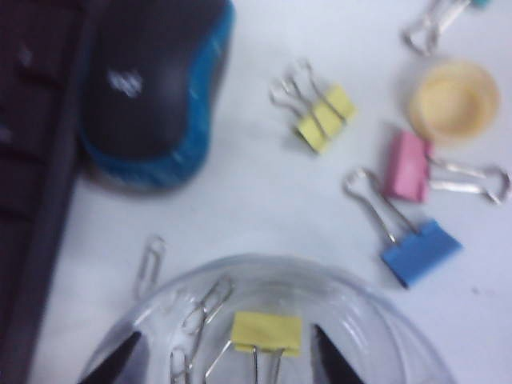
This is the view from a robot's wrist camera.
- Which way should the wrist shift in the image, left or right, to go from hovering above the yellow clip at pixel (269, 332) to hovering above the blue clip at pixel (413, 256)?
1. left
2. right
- 2
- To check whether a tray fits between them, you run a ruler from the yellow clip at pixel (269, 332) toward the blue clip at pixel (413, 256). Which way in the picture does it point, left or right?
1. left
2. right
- 2
